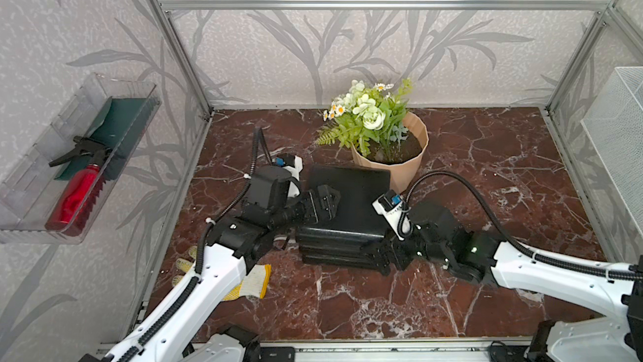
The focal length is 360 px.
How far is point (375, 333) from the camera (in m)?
0.796
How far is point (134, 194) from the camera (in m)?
0.903
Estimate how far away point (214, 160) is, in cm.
109.3
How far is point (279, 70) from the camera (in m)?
1.164
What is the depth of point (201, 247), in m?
0.522
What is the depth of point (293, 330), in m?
0.800
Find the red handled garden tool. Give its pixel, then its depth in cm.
(71, 212), 56.5 cm
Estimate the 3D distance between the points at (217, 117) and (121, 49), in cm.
39.3
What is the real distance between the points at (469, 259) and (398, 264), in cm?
15.7
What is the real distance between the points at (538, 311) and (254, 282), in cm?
65.8
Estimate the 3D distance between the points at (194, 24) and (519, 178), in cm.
102.9
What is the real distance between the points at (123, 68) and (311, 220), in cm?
58.8
